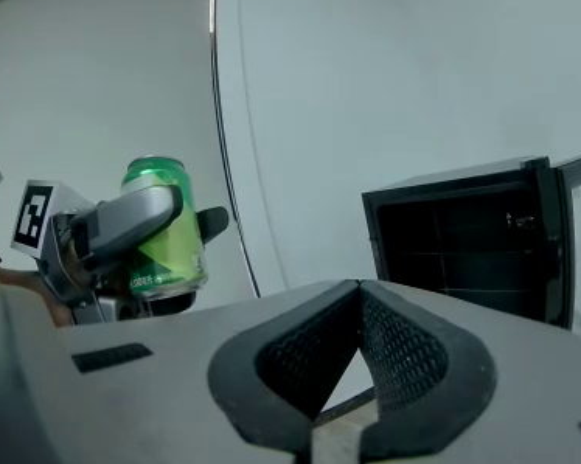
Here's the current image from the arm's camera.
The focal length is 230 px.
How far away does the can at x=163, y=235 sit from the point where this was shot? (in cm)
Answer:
19
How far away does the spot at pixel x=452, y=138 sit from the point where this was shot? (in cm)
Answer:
90
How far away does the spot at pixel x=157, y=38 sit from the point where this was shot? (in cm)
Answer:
87
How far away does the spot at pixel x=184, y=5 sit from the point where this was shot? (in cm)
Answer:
85
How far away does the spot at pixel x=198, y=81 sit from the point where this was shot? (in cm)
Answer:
94
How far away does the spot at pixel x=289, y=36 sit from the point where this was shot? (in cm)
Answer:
78
